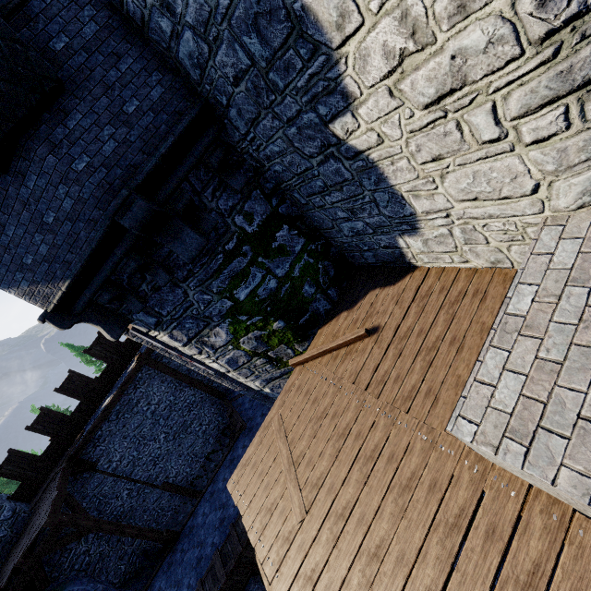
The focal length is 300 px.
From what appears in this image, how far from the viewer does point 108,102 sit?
13.4ft

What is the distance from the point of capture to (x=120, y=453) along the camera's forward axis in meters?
14.2

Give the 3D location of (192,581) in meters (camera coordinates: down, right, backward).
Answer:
(10.31, -3.71, -10.66)

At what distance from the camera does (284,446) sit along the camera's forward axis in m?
5.47

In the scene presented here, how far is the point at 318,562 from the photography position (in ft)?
12.8

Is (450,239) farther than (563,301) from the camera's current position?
Yes

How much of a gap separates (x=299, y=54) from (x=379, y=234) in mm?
3062

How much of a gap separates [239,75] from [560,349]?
4674 mm

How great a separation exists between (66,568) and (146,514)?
358 centimetres

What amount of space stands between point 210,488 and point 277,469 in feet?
32.2

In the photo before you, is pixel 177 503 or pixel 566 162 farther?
pixel 177 503

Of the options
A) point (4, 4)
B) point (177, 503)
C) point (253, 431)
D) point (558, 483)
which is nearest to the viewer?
point (558, 483)

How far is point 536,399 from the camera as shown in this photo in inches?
95.3

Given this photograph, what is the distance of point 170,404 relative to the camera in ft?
49.4

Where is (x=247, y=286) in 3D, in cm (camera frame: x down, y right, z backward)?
(-18, -99, -602)

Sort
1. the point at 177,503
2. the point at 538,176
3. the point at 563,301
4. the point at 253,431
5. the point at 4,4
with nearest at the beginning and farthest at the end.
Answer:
the point at 563,301, the point at 538,176, the point at 4,4, the point at 253,431, the point at 177,503

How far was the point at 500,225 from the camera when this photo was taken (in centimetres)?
370

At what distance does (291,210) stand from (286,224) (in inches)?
13.0

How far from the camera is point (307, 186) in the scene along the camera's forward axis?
17.4ft

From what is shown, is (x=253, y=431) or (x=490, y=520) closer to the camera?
(x=490, y=520)

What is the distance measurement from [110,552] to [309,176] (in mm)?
17471

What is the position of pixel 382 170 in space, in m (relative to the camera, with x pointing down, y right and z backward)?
(-1.68, 1.17, -3.96)

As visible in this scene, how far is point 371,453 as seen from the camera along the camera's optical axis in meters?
4.22
